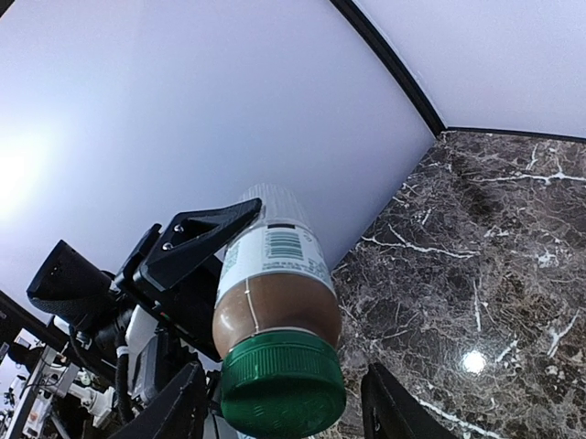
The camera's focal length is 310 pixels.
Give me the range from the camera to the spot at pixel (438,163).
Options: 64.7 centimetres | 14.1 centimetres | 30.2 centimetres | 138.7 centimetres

64.7 centimetres

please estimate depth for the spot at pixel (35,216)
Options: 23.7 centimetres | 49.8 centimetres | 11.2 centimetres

49.8 centimetres

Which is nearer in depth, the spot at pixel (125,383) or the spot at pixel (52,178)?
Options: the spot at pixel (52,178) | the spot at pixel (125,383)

the spot at pixel (125,383)

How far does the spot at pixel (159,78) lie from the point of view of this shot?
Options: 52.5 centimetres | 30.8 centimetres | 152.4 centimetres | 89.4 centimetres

52.5 centimetres

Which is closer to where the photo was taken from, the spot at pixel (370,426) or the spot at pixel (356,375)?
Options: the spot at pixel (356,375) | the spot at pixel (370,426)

the spot at pixel (370,426)

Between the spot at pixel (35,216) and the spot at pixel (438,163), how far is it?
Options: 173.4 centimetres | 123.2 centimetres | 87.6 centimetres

87.6 centimetres

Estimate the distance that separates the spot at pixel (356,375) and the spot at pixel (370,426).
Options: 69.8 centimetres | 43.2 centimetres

43.2 centimetres

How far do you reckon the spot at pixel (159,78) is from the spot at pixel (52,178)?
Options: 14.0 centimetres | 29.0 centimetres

29.0 centimetres

